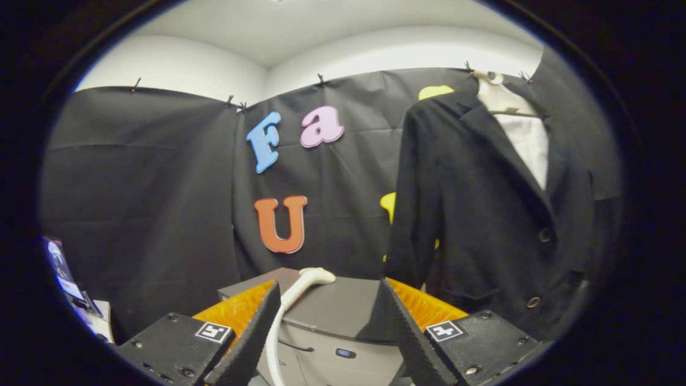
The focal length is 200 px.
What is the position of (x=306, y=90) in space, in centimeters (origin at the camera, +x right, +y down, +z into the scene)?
(-18.7, -63.8, 91.3)

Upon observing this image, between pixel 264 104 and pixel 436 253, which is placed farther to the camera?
pixel 264 104

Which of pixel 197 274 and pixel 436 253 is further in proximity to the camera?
pixel 197 274

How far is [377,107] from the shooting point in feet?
2.59

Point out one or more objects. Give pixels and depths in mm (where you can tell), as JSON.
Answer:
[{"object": "white shirt", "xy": [529, 140]}, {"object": "pale hanger", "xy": [501, 101]}, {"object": "black suit jacket", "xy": [485, 226], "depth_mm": 212}]

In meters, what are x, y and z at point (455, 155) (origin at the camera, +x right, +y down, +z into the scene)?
(0.170, -0.068, 0.258)

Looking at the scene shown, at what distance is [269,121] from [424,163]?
0.93m

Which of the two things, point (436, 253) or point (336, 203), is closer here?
point (436, 253)

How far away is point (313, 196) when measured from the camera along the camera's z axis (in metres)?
0.86

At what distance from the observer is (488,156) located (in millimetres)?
225

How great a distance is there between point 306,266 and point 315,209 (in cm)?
31.1

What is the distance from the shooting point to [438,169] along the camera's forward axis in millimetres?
276

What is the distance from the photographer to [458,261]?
21.8 centimetres

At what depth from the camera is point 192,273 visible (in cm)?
67.0

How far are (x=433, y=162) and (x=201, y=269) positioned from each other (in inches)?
42.22

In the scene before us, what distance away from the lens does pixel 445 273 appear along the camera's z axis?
0.24 metres

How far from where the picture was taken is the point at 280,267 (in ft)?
2.89

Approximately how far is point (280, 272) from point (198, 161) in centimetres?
75.6
